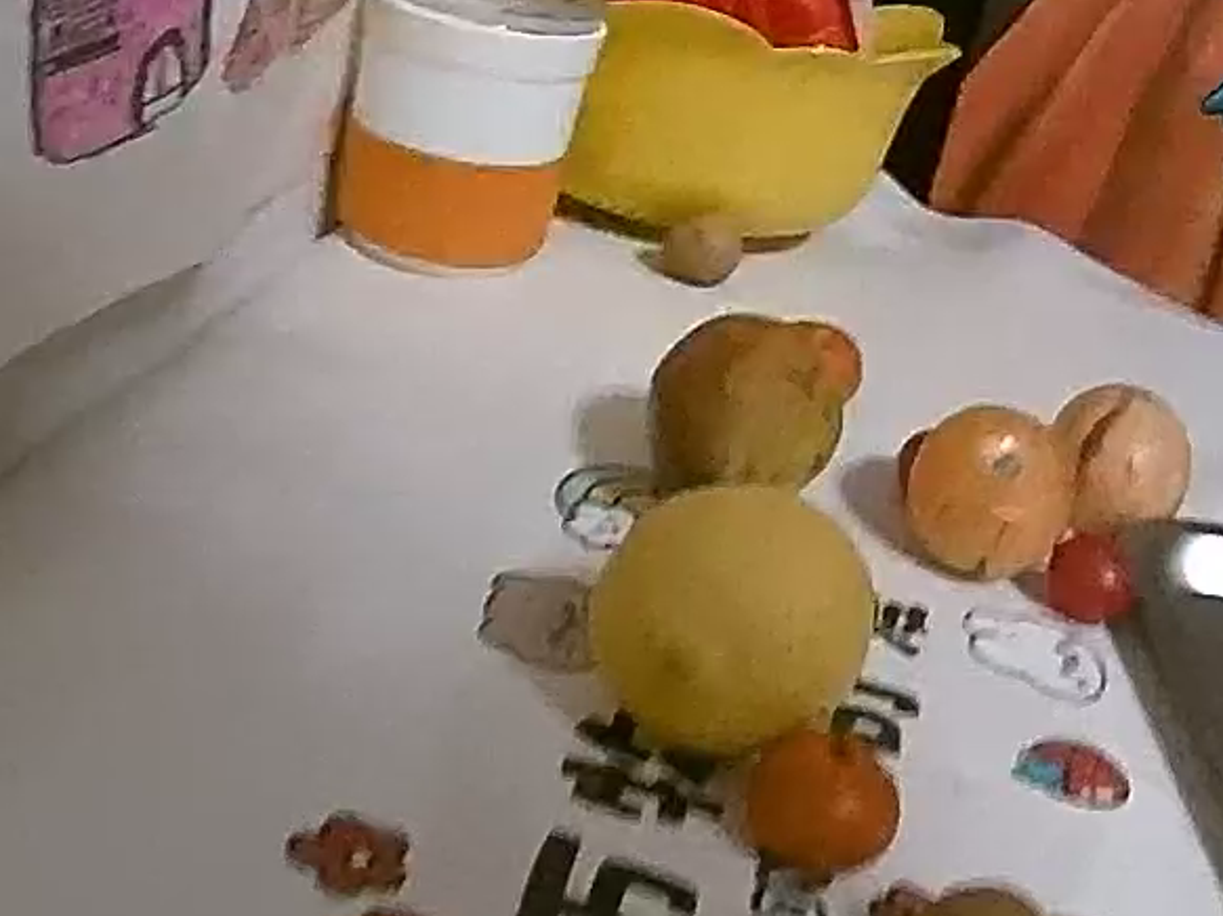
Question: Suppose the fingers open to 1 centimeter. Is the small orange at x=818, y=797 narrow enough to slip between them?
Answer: no

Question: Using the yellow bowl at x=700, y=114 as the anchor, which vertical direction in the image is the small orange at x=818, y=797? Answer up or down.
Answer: down

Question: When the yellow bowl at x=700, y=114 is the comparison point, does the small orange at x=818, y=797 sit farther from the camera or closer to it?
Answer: closer

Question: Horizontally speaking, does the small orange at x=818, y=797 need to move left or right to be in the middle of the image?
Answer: left

